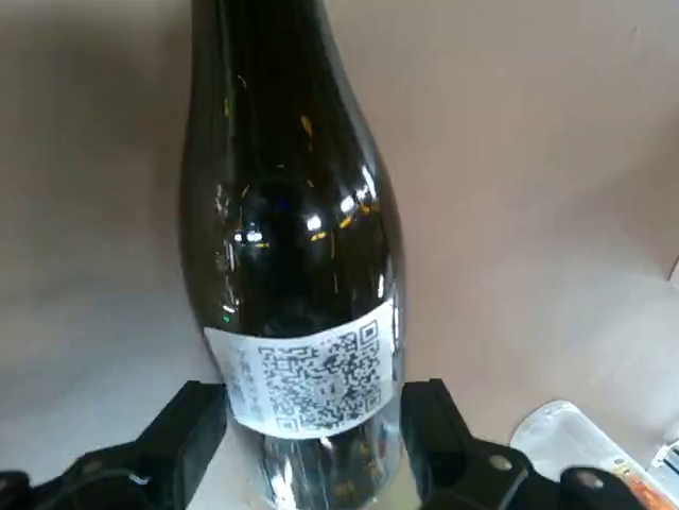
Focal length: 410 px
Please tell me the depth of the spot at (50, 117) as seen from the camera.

5.6 inches

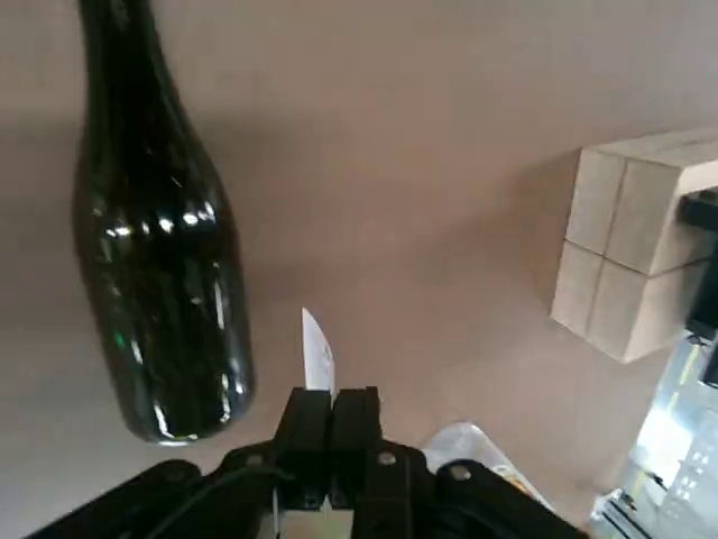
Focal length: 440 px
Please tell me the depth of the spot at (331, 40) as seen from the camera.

11.1 inches

